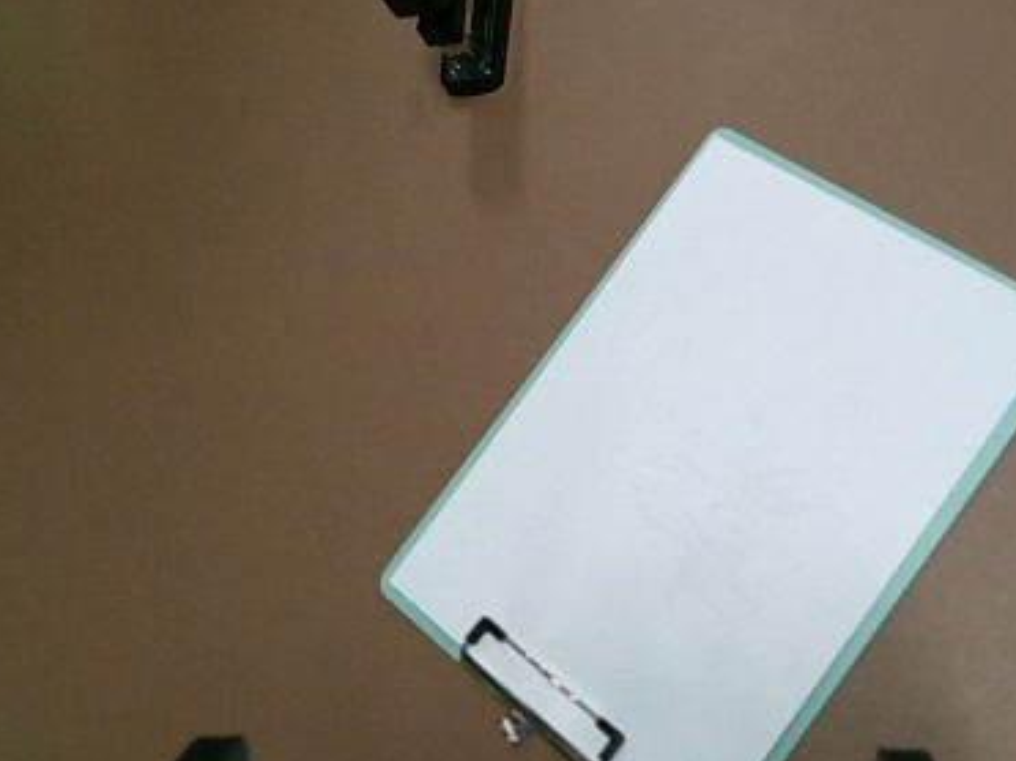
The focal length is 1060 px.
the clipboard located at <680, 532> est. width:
306 mm.
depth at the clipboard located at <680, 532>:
517 mm.
